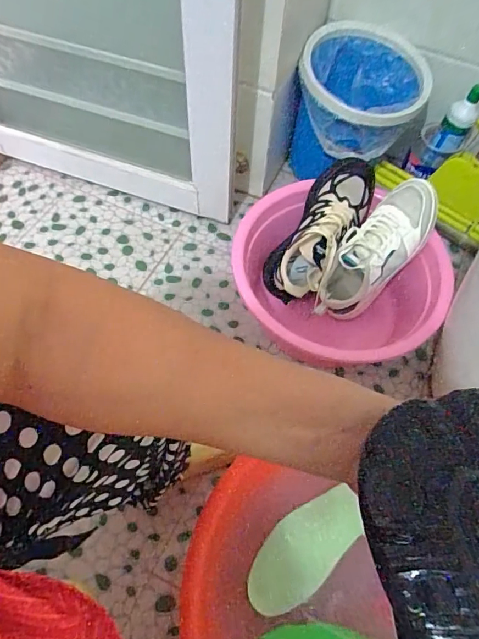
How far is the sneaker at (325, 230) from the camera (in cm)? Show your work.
Edge pixels: (367, 162), (277, 298)
Actual span across the line of sight ~ 31.8 cm
Span in the image = sqrt((367 - 277)**2 + (298 - 162)**2) = 163 px
Focal length ~ 440 px
Distance from the camera = focal length * actual span / span in the image = 440 * 31.8 / 163 = 85.8 cm
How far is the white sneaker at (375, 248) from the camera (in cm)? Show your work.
Edge pixels: (432, 185), (315, 311)
Actual span across the line of sight ~ 32.6 cm
Span in the image = sqrt((432 - 315)**2 + (311 - 185)**2) = 172 px
Distance from the camera = focal length * actual span / span in the image = 440 * 32.6 / 172 = 83.4 cm
